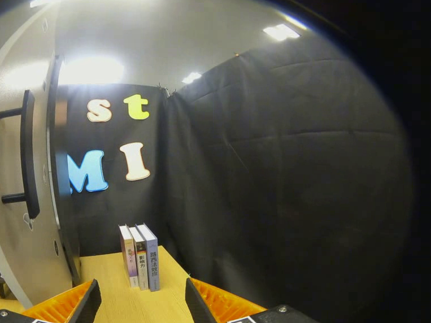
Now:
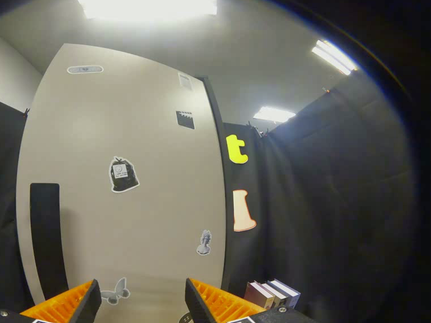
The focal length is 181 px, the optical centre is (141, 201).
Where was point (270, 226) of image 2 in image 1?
[167, 177]
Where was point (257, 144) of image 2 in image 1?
[162, 103]
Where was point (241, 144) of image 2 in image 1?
[144, 102]
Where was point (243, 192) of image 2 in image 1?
[139, 145]
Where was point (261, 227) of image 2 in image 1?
[156, 177]
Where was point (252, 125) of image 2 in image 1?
[162, 86]
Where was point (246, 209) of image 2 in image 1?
[141, 160]
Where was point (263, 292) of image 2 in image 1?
[125, 235]
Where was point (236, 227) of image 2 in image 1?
[129, 176]
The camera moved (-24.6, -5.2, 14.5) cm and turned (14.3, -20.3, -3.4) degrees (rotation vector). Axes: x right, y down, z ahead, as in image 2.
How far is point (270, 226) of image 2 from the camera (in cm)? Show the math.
In image 1: (167, 177)
Lens distortion: too large to triangulate
Estimated depth ≈ 94.9 cm
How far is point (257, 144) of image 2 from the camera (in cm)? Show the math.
In image 1: (162, 103)
Lens distortion: too large to triangulate
Estimated depth ≈ 119.1 cm
